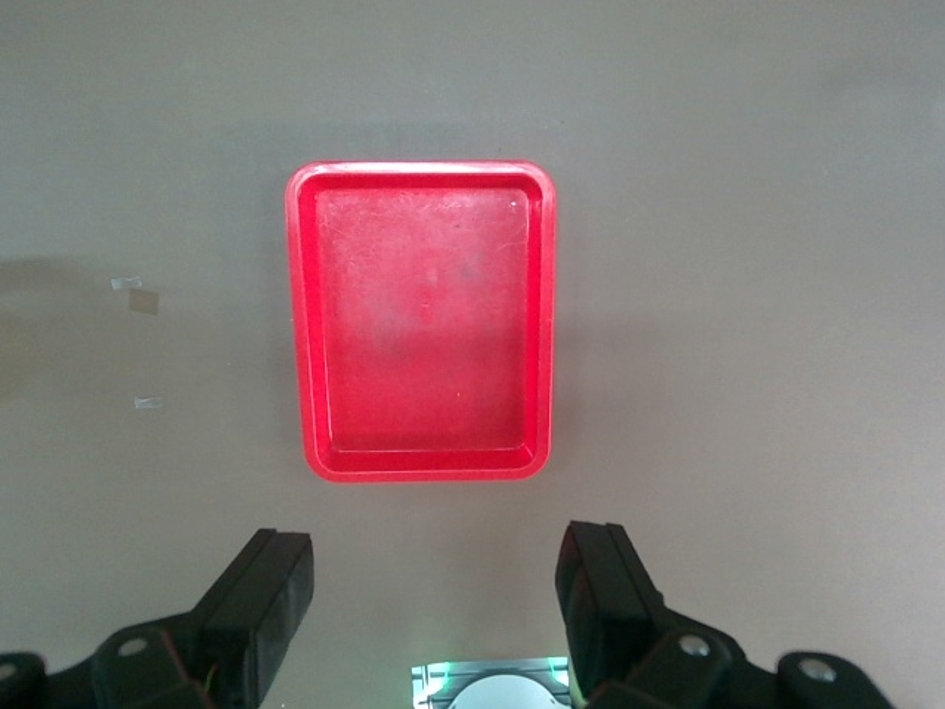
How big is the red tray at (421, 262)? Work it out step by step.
Real size ~ 32.8 cm
Opposite edges: (420, 163), (423, 479)
Size in the image = sqrt((423 - 420)**2 + (479 - 163)**2) = 316 px
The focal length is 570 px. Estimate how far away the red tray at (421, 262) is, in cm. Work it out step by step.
Depth = focal length * real size / size in the image = 570 * 32.8 / 316 = 59.2 cm
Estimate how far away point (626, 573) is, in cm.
19.4
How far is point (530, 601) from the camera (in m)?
0.695
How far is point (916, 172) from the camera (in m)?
0.589
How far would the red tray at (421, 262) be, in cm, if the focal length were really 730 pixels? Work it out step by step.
Depth = focal length * real size / size in the image = 730 * 32.8 / 316 = 75.8 cm
